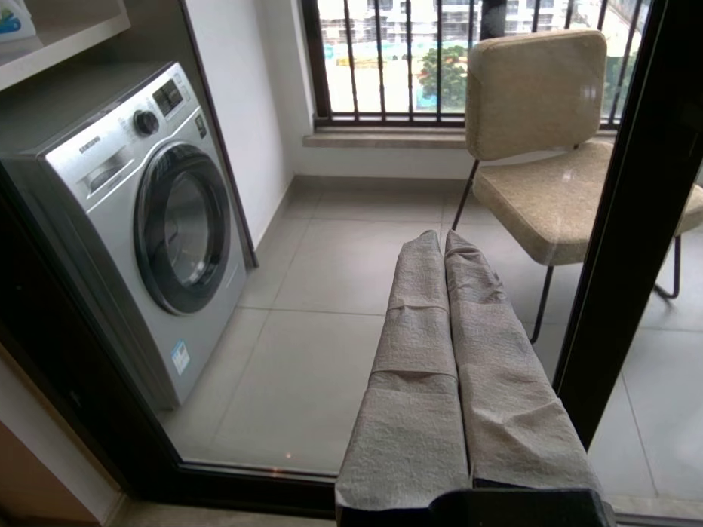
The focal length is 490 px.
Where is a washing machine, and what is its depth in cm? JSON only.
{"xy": [99, 136], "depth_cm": 103.7}
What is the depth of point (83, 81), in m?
1.191
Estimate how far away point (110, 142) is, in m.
1.066
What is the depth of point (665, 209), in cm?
54.4
